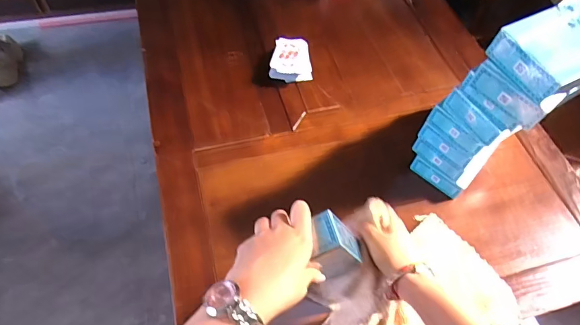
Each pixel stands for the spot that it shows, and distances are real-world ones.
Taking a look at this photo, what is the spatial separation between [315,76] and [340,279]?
0.49m

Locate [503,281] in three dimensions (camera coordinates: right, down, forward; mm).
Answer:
(336, 188, 634)

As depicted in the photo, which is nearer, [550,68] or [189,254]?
[550,68]

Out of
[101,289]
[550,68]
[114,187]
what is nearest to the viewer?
[550,68]

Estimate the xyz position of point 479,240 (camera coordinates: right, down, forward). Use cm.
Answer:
(32.0, 13.1, 68.2)

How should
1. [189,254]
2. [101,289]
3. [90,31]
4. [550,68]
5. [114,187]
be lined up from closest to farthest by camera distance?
[550,68] → [189,254] → [101,289] → [114,187] → [90,31]

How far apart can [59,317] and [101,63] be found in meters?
1.32

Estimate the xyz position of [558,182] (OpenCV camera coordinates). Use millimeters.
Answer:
(503, 38, 756)

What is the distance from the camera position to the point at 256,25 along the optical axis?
3.050ft

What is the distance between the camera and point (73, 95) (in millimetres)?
1745

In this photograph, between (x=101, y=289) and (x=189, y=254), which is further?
(x=101, y=289)

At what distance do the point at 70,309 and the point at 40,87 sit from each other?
101.1 cm

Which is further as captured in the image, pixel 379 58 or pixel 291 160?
pixel 379 58

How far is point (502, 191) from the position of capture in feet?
2.44

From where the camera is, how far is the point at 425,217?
2.247 ft

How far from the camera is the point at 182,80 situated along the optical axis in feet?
2.66

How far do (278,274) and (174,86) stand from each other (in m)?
0.56

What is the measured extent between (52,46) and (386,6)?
1.57 metres

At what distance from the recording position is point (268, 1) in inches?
38.62

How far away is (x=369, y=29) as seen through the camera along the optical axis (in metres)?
0.95

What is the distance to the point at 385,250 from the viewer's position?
1.413ft

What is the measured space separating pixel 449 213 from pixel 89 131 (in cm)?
128.9

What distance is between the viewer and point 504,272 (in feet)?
2.14
